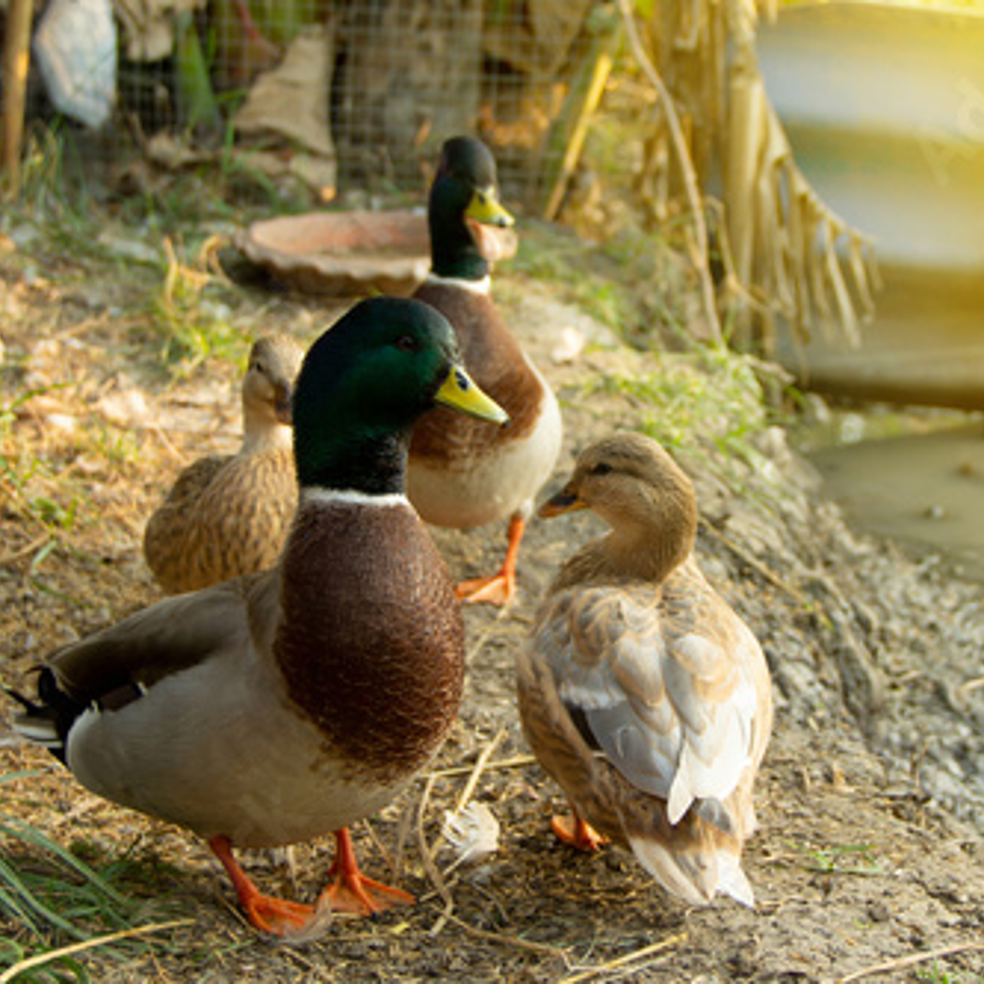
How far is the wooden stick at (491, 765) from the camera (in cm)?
318.2
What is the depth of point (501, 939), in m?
2.541
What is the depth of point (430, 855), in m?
2.812
